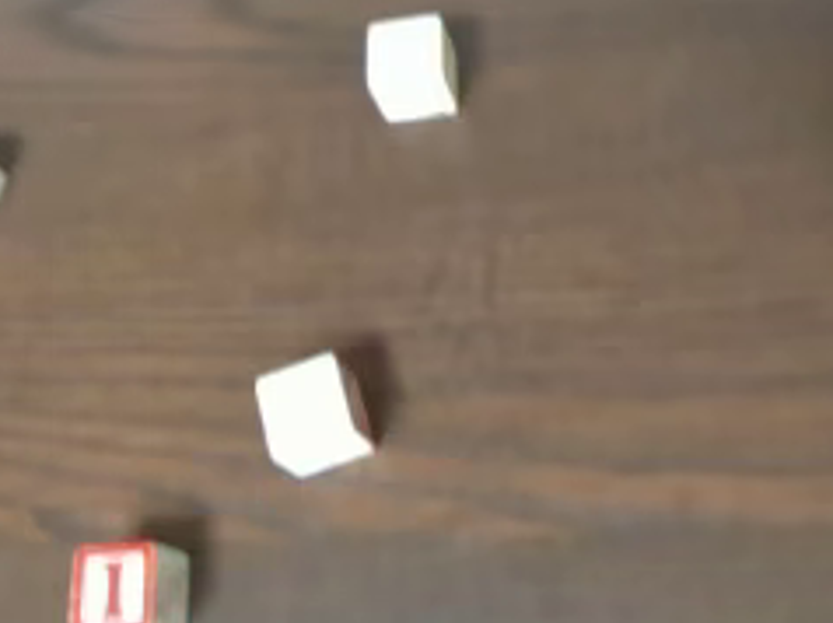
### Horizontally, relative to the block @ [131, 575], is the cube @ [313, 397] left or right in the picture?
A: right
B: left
A

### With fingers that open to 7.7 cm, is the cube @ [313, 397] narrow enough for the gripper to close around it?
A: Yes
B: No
A

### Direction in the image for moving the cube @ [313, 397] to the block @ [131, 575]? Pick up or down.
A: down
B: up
A

